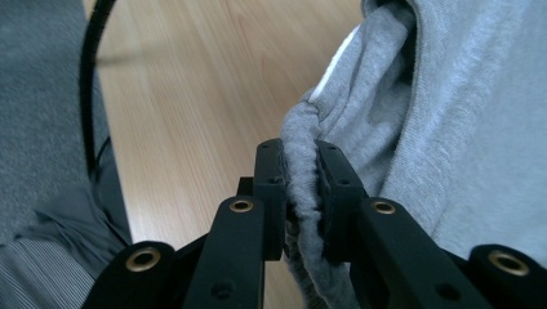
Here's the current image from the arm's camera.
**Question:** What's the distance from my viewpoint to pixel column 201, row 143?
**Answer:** 20.7cm

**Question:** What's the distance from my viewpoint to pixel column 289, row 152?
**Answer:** 9.9cm

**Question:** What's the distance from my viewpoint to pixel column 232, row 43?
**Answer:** 26.3cm

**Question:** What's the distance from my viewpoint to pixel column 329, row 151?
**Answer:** 9.6cm

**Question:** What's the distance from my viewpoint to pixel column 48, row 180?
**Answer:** 76.3cm

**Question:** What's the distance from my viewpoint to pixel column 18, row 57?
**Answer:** 94.4cm

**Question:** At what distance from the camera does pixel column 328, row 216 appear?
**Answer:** 8.0cm

